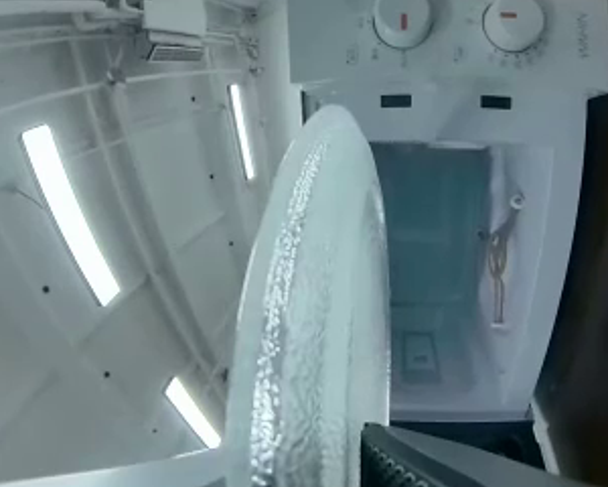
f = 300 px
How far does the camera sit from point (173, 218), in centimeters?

about 370 centimeters

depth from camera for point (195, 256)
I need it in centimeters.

about 412 centimeters

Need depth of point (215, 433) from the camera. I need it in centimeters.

about 309 centimeters

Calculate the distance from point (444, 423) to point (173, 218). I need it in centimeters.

about 387 centimeters

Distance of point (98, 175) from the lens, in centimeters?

about 267 centimeters

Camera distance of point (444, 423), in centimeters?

about 29 centimeters

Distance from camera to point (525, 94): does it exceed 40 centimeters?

no

